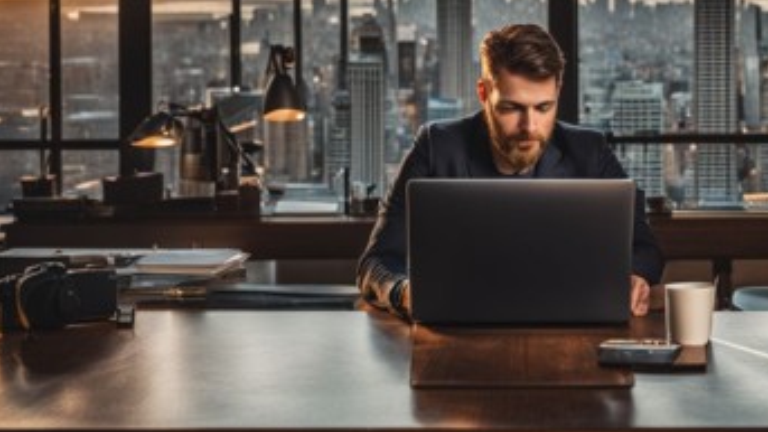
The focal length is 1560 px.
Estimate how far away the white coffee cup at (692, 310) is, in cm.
313.9
